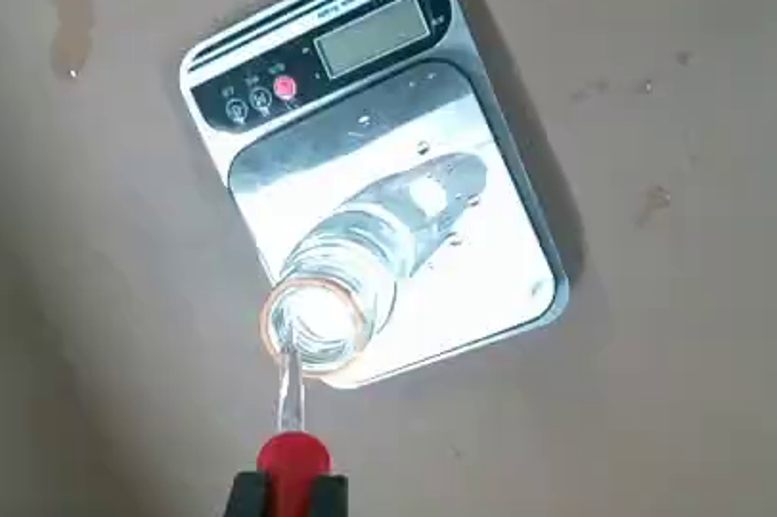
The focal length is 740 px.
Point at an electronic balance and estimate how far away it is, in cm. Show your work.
Pixel: (381, 37)
Endpoints: (248, 227), (504, 120)
Span in pixels = sqrt((504 - 248)^2 + (227 - 120)^2) = 277 px
True span ≈ 14.1 cm
Distance from the camera = focal length * true span / span in pixels = 740 * 14.1 / 277 = 37.7 cm
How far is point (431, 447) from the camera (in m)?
0.445
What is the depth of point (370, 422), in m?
0.448
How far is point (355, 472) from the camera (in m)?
0.460
